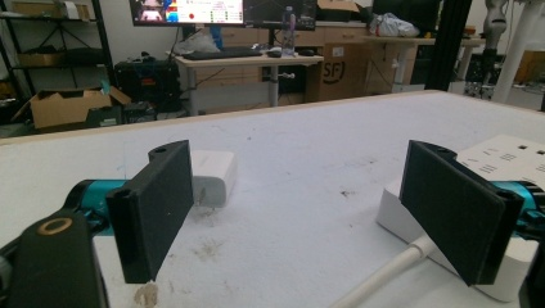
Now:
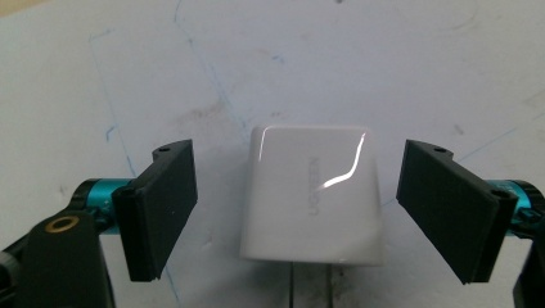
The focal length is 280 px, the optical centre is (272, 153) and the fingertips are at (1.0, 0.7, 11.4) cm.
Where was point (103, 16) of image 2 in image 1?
[134, 136]
